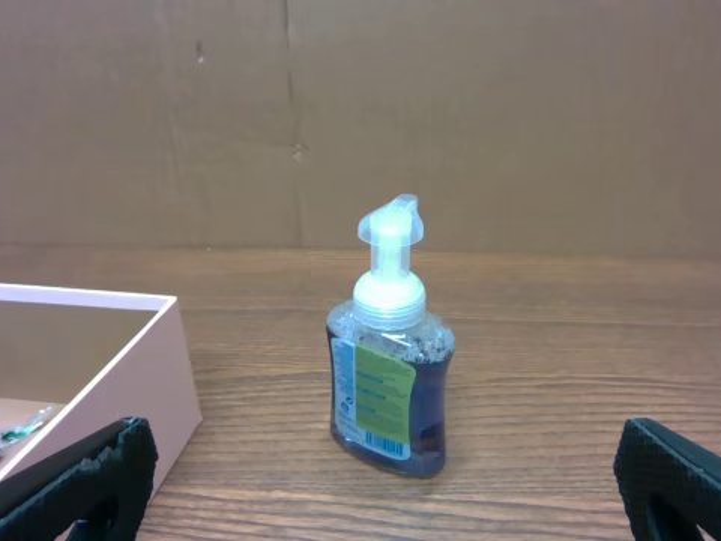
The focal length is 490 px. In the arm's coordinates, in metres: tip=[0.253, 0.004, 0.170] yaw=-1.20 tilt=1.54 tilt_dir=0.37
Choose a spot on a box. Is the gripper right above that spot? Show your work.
Box: pixel (14, 347)
Spot straight below the gripper: below the picture
Gap right in the picture: about -0.262 m
Gap up in the picture: about 0.212 m
Picture right, in the arm's axes = (cos(yaw), sin(yaw)) = (cos(-1.20), sin(-1.20)) = (0.362, -0.932)
Picture up, in the arm's axes = (-sin(yaw), cos(yaw)) = (0.932, 0.362)
Move = gap right * picture right + gap up * picture up = -0.262 * (0.362, -0.932) + 0.212 * (0.932, 0.362) = (0.103, 0.321) m
Goal = tip + move = (0.253, 0.004) + (0.103, 0.321) = (0.356, 0.325) m
Distance to move = sqrt(0.103^2 + 0.321^2) = 0.337 m
Lined up (within 0.02 m)? 0.337 >= 0.02, so no
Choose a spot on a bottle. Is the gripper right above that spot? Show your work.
Bottle: pixel (391, 340)
Spot straight below the gripper: below the picture
Gap right in the picture: about 0.006 m
Gap up in the picture: about 0.160 m
Picture right, in the arm's axes = (cos(yaw), sin(yaw)) = (cos(-1.20), sin(-1.20)) = (0.362, -0.932)
Picture up, in the arm's axes = (-sin(yaw), cos(yaw)) = (0.932, 0.362)
Move = gap right * picture right + gap up * picture up = 0.006 * (0.362, -0.932) + 0.160 * (0.932, 0.362) = (0.151, 0.052) m
Goal = tip + move = (0.253, 0.004) + (0.151, 0.052) = (0.404, 0.056) m
Distance to move = sqrt(0.151^2 + 0.052^2) = 0.160 m
Lined up (within 0.02 m)? 0.160 >= 0.02, so no
